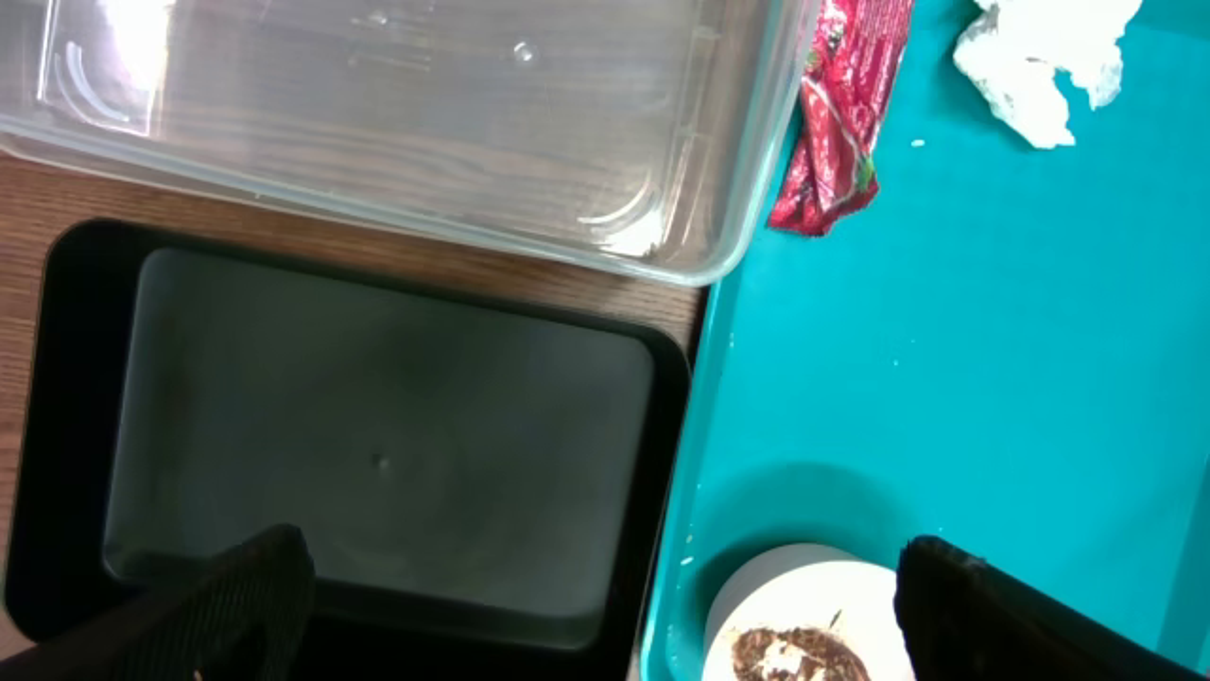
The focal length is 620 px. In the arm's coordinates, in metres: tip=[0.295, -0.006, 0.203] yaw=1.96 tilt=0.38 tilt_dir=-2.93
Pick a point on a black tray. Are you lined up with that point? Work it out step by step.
Black tray: pixel (380, 436)
Going straight down, the gripper lands at: (574, 377)
Gap right in the picture ≈ -0.095 m
Gap up in the picture ≈ -0.029 m
Picture right, in the arm's axes = (cos(yaw), sin(yaw)) = (cos(1.96), sin(1.96)) = (-0.379, 0.925)
Picture up, in the arm's axes = (-sin(yaw), cos(yaw)) = (-0.925, -0.379)
Move = gap right × picture right + gap up × picture up = -0.095 × (-0.379, 0.925) + (-0.029) × (-0.925, -0.379) = (0.063, -0.077) m
New position = tip + move = (0.295, -0.006) + (0.063, -0.077) = (0.358, -0.083) m
Length of the move = √(0.063² + (-0.077)²) = 0.099 m
Lined up (within 0.02 m)? 0.099 ≥ 0.02, so no
